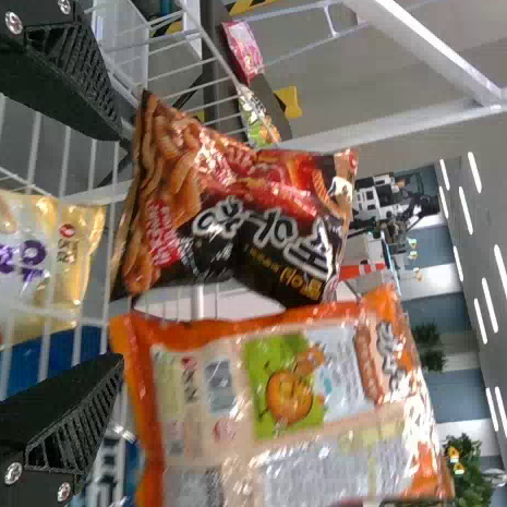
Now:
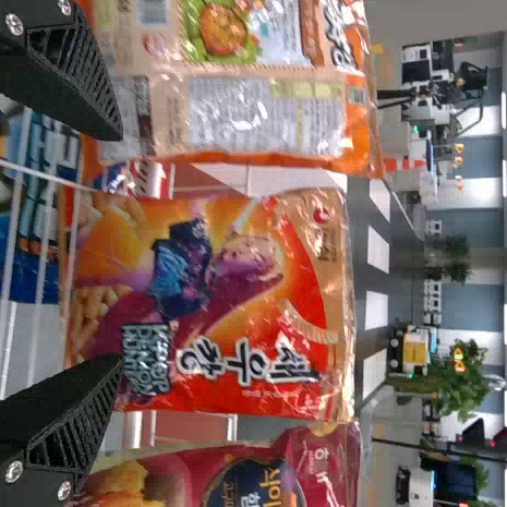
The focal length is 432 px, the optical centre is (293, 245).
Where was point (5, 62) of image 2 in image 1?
on the gripper
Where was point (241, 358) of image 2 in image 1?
out of view
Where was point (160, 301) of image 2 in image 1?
out of view
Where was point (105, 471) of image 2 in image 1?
out of view
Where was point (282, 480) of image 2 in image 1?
out of view
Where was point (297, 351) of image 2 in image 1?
out of view
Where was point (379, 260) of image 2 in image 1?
hidden
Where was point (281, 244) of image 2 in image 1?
out of view
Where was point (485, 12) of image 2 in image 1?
[425, 147]
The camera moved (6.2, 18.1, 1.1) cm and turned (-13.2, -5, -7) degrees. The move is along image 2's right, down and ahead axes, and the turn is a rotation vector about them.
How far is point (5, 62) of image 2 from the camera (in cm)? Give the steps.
In image 1: it moves with the camera, so can't triangulate
Depth by eye ~ 10.8 cm
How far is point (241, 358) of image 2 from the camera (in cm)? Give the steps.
In image 1: out of view, so can't triangulate
Depth by eye ~ 28.5 cm
